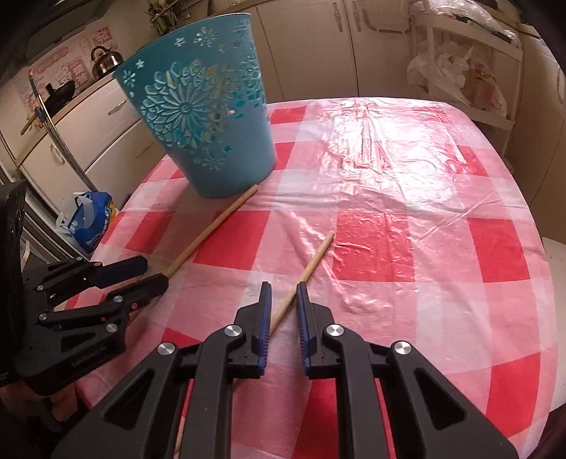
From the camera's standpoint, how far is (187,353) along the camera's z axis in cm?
7.1

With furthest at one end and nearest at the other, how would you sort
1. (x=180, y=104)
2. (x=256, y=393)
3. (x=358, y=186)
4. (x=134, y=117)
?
1. (x=134, y=117)
2. (x=358, y=186)
3. (x=180, y=104)
4. (x=256, y=393)

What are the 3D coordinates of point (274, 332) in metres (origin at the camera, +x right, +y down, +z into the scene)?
(-0.006, 0.057, 0.121)

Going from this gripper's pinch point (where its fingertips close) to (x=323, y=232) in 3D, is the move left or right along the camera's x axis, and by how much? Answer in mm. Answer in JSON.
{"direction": "right", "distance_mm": 27}

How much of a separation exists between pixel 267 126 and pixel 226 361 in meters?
0.19

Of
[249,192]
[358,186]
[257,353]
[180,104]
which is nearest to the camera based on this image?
[257,353]

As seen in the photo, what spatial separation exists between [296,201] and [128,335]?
0.19 metres

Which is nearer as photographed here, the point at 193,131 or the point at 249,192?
the point at 193,131

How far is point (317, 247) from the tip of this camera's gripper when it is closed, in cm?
4.2

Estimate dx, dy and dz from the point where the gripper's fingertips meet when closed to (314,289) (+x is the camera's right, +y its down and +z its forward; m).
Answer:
(0.018, -0.004, 0.002)

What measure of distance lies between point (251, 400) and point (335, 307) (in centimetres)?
7.5

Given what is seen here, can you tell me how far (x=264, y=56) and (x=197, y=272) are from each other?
106.0cm

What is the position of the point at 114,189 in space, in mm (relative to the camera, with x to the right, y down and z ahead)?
(-956, -265, 924)

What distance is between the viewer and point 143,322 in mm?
142

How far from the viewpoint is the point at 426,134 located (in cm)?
20.1

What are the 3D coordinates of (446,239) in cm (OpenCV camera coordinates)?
(11.7, 0.2, 12.5)

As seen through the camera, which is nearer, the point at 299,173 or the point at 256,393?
the point at 256,393

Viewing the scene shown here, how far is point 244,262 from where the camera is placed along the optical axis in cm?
15.8

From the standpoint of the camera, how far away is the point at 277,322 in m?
0.12

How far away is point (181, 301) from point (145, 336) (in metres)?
0.04

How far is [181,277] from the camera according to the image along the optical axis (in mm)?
161

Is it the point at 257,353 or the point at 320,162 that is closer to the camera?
the point at 257,353

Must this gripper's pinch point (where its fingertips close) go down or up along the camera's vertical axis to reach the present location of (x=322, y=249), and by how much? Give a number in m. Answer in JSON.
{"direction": "up", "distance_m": 0.027}

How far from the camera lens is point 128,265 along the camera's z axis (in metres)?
0.15

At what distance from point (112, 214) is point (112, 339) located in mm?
738

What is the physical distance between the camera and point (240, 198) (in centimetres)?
19.6

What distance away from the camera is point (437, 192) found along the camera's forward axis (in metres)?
0.15
